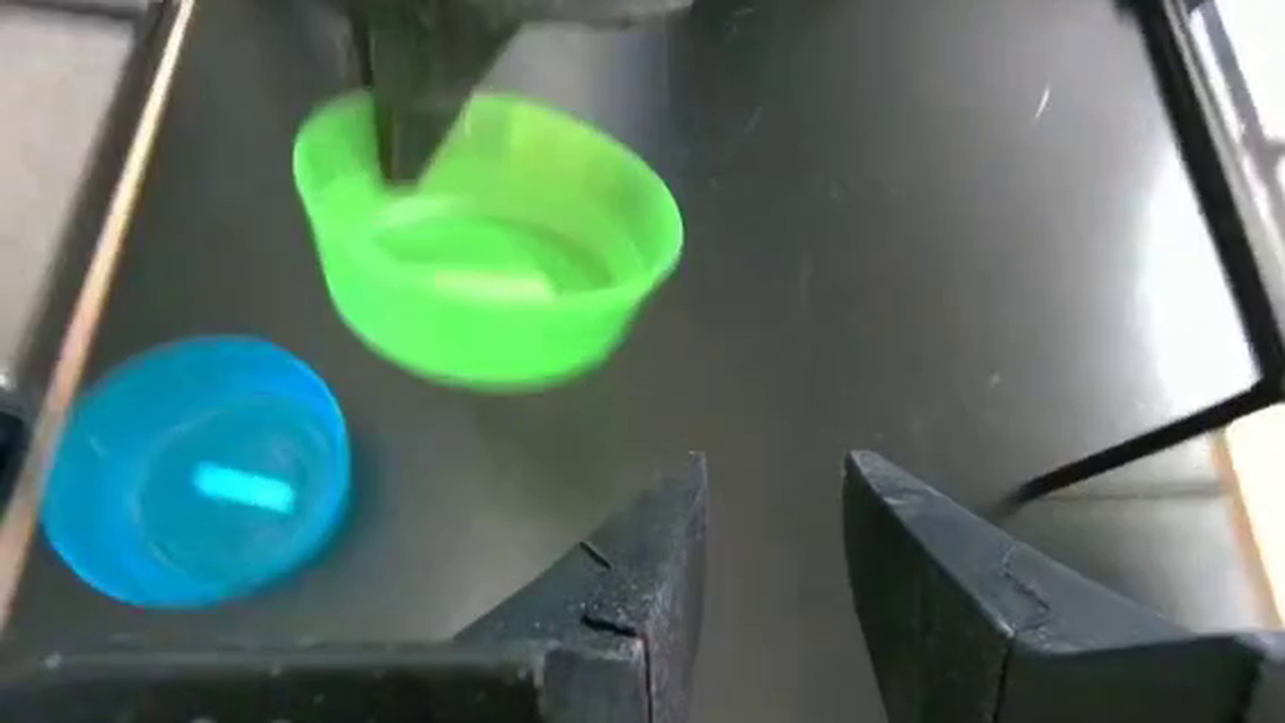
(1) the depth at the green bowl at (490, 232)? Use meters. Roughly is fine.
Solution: 0.28 meters.
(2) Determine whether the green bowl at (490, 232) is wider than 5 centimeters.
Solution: yes
